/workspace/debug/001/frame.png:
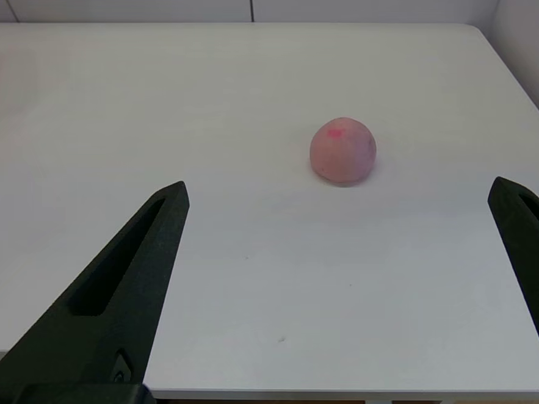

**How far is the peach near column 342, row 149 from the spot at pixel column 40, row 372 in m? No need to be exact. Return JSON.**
{"answer_m": 0.31}

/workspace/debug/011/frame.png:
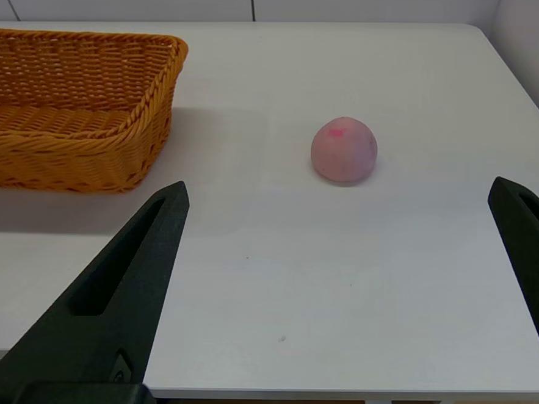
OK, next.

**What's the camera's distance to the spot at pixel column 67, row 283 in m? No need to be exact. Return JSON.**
{"answer_m": 0.31}

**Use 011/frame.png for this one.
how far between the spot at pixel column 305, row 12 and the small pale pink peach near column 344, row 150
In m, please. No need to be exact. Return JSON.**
{"answer_m": 0.41}

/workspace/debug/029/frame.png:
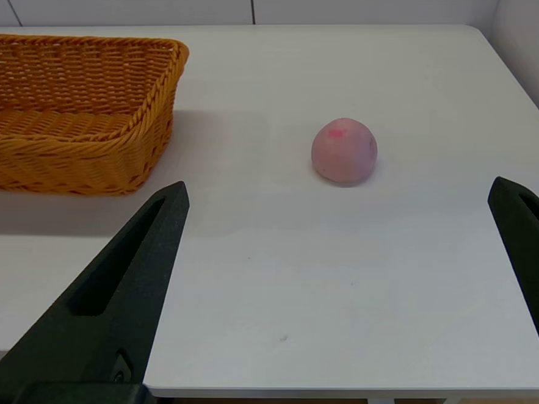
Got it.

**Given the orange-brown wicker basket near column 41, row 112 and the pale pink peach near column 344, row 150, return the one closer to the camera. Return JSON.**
{"answer": "pale pink peach"}

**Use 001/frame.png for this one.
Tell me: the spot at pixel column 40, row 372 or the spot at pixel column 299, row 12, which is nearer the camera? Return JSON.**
{"answer": "spot at pixel column 40, row 372"}

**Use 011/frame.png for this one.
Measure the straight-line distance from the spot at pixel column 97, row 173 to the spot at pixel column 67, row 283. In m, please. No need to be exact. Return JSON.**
{"answer_m": 0.10}

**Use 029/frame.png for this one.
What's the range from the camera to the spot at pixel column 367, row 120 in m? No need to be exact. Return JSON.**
{"answer_m": 0.46}

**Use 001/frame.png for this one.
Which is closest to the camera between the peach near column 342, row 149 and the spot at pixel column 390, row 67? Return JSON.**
{"answer": "peach near column 342, row 149"}

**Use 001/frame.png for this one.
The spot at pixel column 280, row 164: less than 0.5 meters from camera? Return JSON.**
{"answer": true}

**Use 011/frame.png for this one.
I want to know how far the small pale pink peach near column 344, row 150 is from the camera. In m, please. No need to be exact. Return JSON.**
{"answer_m": 0.35}

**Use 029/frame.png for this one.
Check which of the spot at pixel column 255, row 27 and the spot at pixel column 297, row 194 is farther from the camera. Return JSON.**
{"answer": "spot at pixel column 255, row 27"}

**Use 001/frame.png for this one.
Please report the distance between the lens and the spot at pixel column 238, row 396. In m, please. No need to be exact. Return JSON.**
{"answer_m": 0.25}

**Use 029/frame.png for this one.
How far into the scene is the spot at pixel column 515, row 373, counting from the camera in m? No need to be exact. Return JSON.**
{"answer_m": 0.24}

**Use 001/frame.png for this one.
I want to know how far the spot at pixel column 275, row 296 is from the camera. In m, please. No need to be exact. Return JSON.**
{"answer_m": 0.29}

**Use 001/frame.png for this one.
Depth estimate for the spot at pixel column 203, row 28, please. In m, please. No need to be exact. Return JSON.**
{"answer_m": 0.68}

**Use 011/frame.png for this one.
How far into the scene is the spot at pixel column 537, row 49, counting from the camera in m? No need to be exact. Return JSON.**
{"answer_m": 0.50}

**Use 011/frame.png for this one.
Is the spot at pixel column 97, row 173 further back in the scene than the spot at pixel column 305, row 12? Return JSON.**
{"answer": false}

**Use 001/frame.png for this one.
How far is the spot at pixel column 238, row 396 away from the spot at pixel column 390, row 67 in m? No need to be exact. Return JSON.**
{"answer_m": 0.48}

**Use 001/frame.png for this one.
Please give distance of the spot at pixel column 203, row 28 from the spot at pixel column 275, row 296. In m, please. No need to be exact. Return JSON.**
{"answer_m": 0.54}

